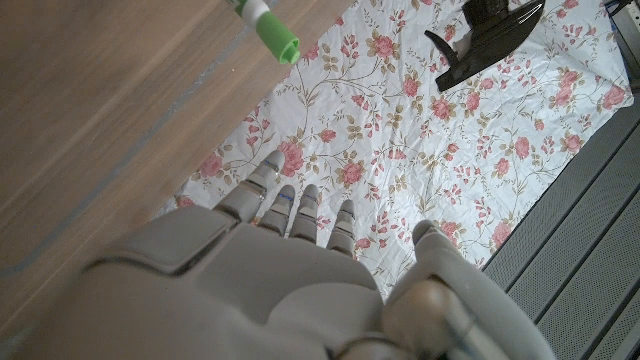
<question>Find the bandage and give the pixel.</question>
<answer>No bandage in view, so I can't say.</answer>
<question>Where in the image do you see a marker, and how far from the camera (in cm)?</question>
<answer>column 265, row 23, 13.7 centimetres</answer>
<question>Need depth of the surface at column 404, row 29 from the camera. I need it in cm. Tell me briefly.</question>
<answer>Roughly 61.6 centimetres from the viewpoint.</answer>
